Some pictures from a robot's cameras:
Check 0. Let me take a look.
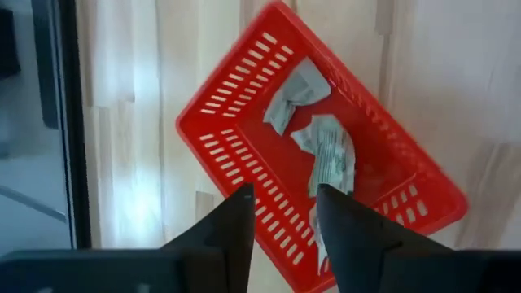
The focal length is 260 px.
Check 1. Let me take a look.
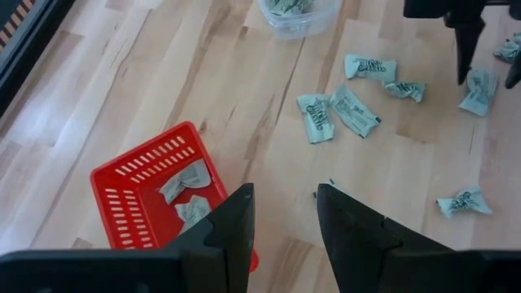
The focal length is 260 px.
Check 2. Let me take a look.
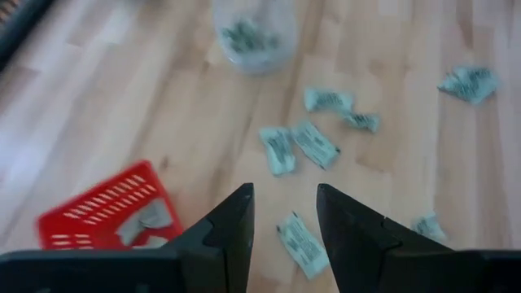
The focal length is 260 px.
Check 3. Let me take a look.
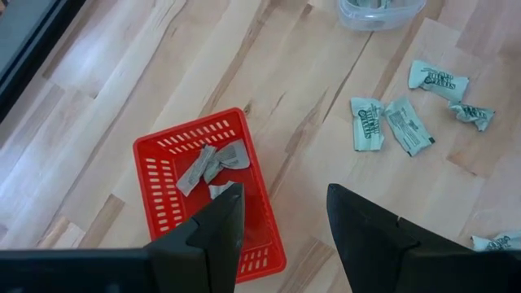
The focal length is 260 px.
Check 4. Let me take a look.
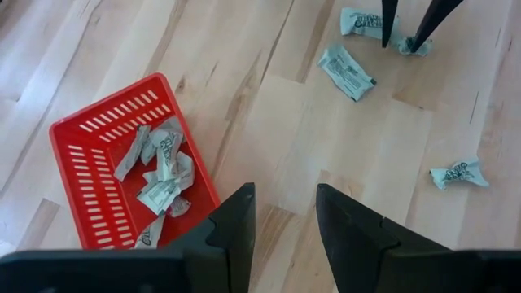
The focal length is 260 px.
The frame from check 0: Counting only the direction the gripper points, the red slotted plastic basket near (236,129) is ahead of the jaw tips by 12.7cm.
